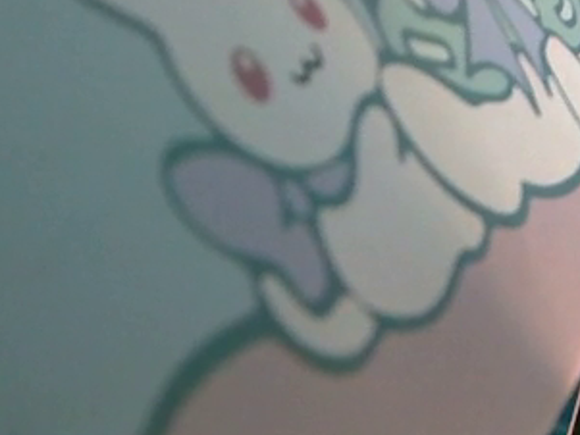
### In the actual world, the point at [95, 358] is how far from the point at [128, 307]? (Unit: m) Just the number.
0.004

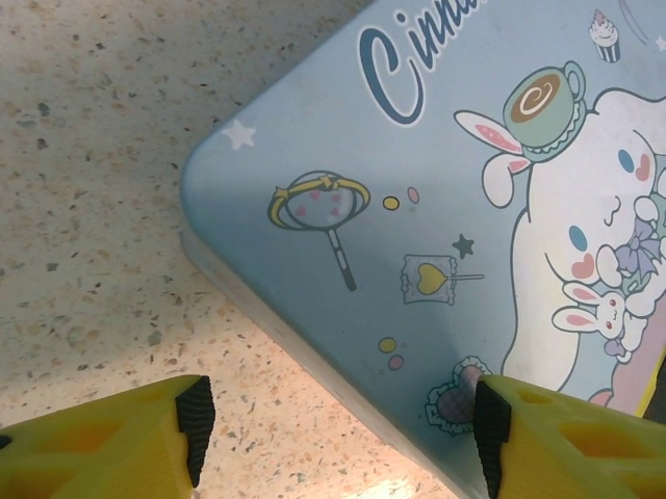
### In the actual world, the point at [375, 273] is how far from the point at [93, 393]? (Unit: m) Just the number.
0.103

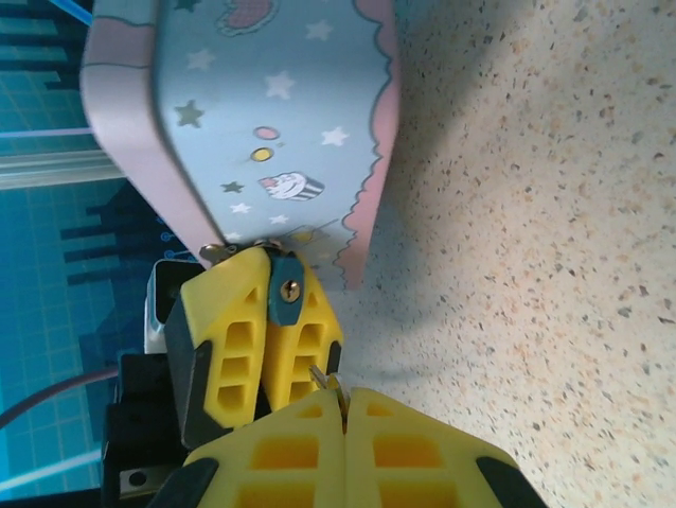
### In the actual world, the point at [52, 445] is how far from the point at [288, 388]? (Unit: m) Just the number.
0.680

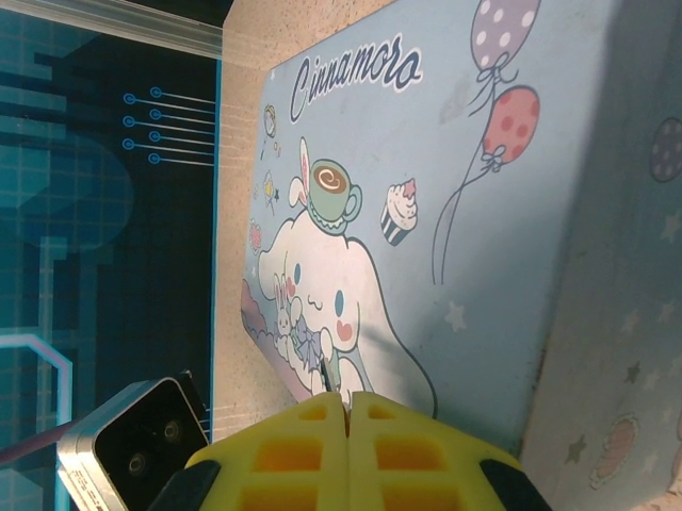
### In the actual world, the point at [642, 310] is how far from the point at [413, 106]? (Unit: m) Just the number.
0.063

